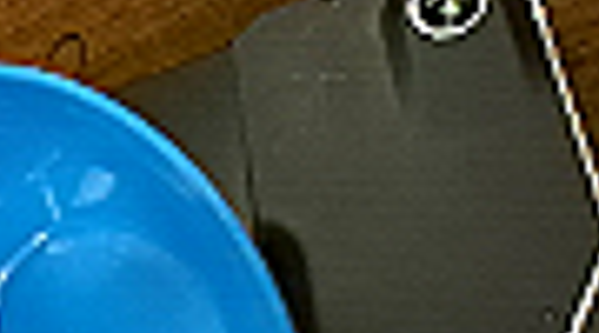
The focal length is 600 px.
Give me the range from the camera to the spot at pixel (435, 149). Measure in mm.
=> I'd estimate 448 millimetres.
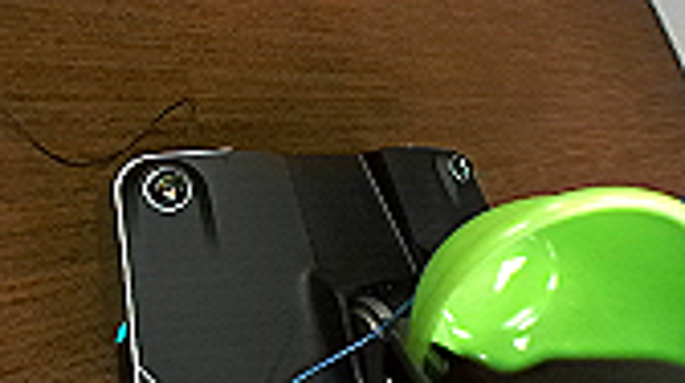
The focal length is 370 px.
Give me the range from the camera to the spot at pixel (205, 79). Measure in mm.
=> I'd estimate 802 millimetres.
